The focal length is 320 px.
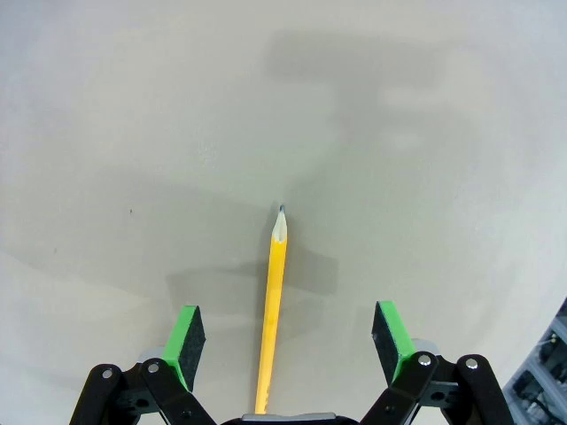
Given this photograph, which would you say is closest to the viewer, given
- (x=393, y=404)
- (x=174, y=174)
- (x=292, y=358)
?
(x=393, y=404)

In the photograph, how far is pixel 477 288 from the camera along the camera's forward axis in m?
0.177

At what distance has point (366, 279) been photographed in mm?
168

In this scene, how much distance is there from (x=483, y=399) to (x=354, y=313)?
10.8 centimetres

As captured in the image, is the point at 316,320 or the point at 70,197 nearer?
the point at 70,197

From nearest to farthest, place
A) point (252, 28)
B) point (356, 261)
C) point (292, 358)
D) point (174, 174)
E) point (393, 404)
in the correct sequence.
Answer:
point (393, 404) → point (252, 28) → point (174, 174) → point (356, 261) → point (292, 358)

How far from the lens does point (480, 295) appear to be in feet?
0.590

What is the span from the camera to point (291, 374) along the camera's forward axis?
0.635ft

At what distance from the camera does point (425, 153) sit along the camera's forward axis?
14.4 cm

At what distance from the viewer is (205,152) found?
13.9 cm

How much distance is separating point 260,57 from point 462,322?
20.1cm

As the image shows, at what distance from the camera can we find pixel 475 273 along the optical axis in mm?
173

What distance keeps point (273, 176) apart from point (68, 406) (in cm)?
27.9

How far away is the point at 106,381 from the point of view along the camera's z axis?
0.279 feet

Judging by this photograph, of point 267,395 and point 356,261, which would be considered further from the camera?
point 267,395

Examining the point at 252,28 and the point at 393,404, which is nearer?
the point at 393,404

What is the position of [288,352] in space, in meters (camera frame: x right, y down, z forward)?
(0.003, 0.081, 0.186)

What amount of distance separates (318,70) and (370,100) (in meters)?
0.027

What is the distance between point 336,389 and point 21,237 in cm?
23.0

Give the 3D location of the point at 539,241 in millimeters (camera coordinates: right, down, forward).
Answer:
(173, 14, 168)

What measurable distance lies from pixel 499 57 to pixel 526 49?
0.025 metres

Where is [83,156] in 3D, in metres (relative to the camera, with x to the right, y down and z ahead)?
(-0.099, -0.032, 0.135)

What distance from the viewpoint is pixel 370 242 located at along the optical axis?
0.160 metres
